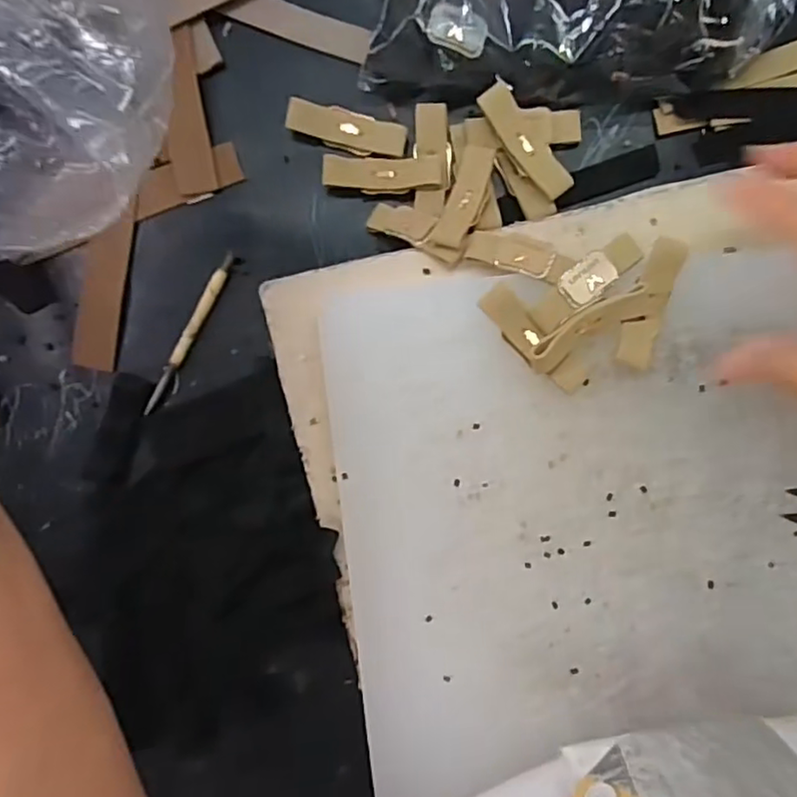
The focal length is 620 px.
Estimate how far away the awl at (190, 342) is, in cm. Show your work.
Endpoints: (232, 254), (148, 417)
Actual size ≈ 9.4 cm
Apparent size = sqrt((232 - 148)^2 + (417 - 254)^2) = 183 px
Distance from the camera = focal length * actual size / apparent size = 620 * 9.4 / 183 = 31.8 cm
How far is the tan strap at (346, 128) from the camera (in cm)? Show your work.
Endpoints: (286, 113), (407, 146)
Actual size ≈ 6.4 cm
Apparent size = sqrt((407 - 286)^2 + (146 - 113)^2) = 125 px
Distance from the camera = focal length * actual size / apparent size = 620 * 6.4 / 125 = 31.7 cm
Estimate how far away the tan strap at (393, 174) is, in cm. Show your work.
Endpoints: (322, 173), (448, 178)
Actual size ≈ 6.4 cm
Apparent size = sqrt((448 - 322)^2 + (178 - 173)^2) = 126 px
Distance from the camera = focal length * actual size / apparent size = 620 * 6.4 / 126 = 31.5 cm
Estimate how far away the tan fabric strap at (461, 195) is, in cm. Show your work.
Endpoints: (488, 145), (444, 258)
Actual size ≈ 6.0 cm
Apparent size = sqrt((488 - 444)^2 + (258 - 145)^2) = 121 px
Distance from the camera = focal length * actual size / apparent size = 620 * 6.0 / 121 = 30.7 cm
